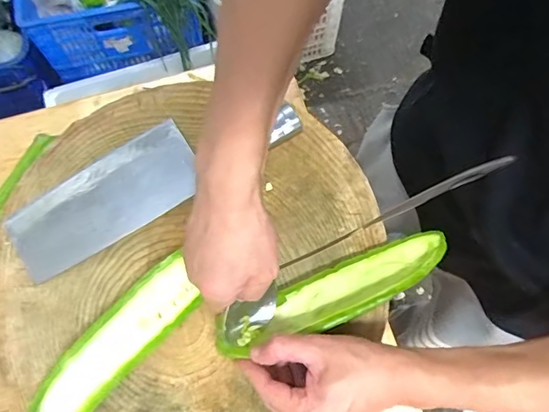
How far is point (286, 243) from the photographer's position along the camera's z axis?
1.536ft

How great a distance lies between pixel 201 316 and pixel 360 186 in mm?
214

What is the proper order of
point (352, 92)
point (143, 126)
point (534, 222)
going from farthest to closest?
point (352, 92)
point (143, 126)
point (534, 222)

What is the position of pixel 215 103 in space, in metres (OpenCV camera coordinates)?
(-0.041, -0.071, 0.312)

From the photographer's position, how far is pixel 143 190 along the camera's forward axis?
1.578ft

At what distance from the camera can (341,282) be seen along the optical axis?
1.446 ft

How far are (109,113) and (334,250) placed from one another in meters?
0.299

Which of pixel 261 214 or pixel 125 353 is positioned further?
pixel 125 353

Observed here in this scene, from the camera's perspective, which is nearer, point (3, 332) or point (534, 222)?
point (534, 222)

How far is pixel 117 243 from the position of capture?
47.0cm

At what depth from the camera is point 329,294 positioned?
1.441ft

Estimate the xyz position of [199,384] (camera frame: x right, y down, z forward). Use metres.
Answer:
(-0.072, 0.171, 0.432)

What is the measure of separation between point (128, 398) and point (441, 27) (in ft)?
1.457

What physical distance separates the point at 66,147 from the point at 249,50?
311 mm

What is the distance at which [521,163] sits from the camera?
14.19 inches

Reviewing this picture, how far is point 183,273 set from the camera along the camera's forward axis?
1.438 feet

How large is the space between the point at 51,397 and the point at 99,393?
4.0 centimetres

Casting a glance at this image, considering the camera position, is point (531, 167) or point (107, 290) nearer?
point (531, 167)

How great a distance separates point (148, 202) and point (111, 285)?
0.093 m

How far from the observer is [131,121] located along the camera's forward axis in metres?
0.514

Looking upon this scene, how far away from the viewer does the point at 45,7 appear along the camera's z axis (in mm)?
1291

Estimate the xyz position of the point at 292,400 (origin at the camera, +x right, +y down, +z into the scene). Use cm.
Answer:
(1.4, 15.6, 36.0)

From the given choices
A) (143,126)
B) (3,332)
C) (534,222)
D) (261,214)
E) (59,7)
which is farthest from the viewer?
(59,7)
